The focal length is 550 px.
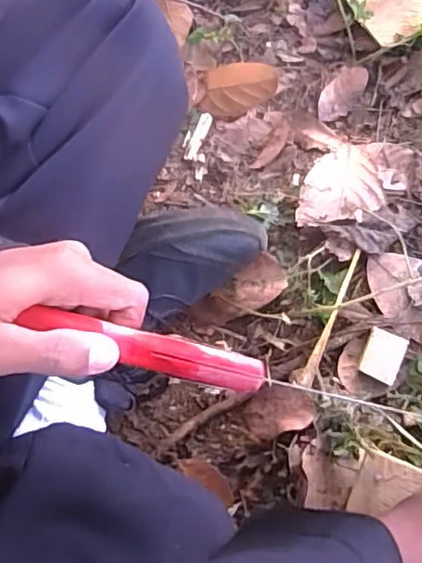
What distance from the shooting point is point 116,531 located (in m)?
0.395

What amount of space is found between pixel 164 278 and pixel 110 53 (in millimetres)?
183

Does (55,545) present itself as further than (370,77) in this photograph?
No

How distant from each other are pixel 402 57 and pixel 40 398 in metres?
0.482

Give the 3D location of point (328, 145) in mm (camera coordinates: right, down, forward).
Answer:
(124, -145, 554)

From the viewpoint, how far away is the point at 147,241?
45.8cm

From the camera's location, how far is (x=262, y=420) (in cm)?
47.7

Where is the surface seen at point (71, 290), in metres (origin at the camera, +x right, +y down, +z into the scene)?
(-0.067, 0.002, 0.291)

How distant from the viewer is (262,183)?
56.0 centimetres

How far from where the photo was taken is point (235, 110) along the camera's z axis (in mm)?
588

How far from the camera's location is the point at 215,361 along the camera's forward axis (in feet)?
0.986

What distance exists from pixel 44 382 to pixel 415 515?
0.278 meters

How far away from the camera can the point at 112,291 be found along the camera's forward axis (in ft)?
0.985

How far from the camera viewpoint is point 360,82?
57.0 cm

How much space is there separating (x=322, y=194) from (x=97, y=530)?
32.8 centimetres

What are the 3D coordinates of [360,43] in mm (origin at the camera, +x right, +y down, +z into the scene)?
(168, -270, 575)

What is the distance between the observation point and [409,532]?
34.0cm

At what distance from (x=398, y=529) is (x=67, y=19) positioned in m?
0.380

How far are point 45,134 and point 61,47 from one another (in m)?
0.058
